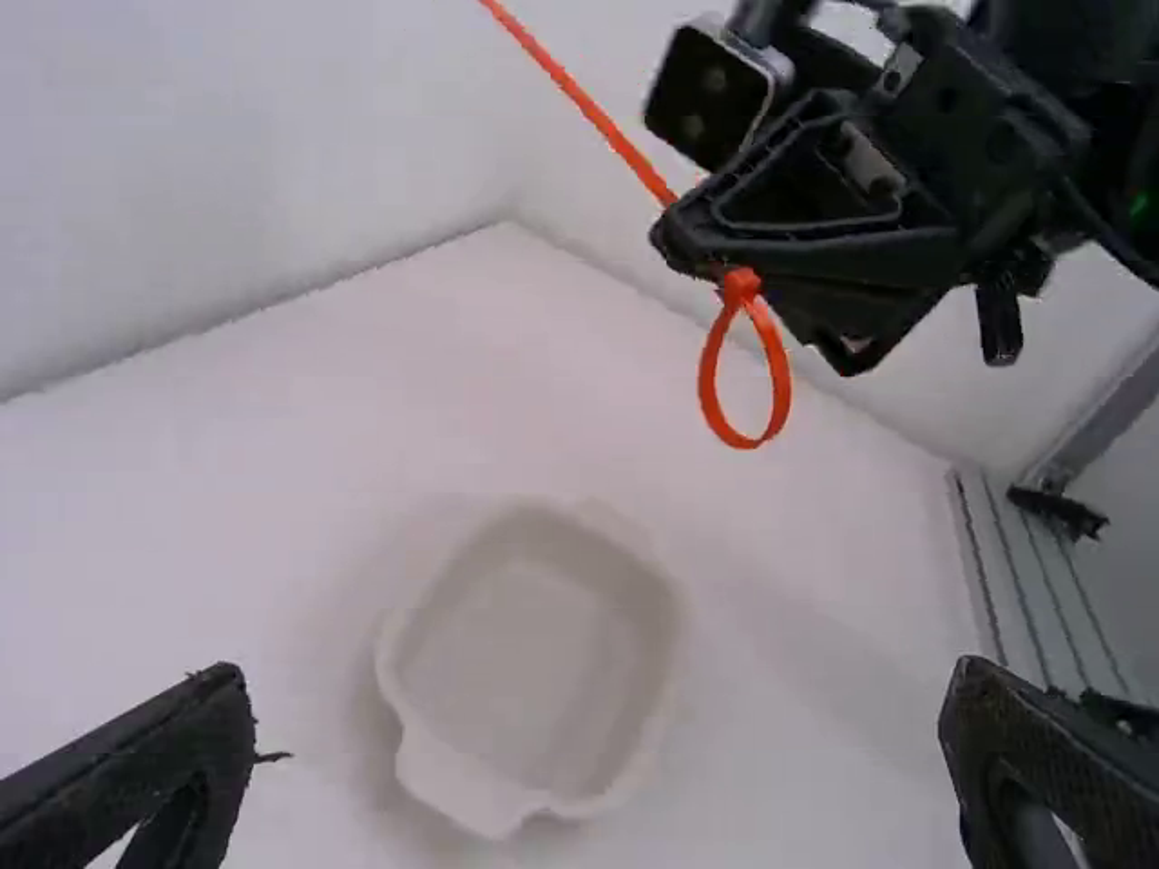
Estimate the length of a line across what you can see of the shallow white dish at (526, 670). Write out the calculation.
Physical size ≈ 14.6 cm
Edges: (401, 608), (658, 737)
Apparent size = √((658 − 401)² + (737 − 608)²) = 288 px
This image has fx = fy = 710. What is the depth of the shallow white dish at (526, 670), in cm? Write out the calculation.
Distance = focal length × physical size ÷ apparent size = 710 × 14.6 ÷ 288 = 36.0 cm
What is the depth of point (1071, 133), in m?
0.189
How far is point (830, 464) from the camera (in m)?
0.784
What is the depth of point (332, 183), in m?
0.607
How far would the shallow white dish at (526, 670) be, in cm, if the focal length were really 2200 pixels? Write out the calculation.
Distance = focal length × physical size ÷ apparent size = 2200 × 14.6 ÷ 288 = 111.5 cm
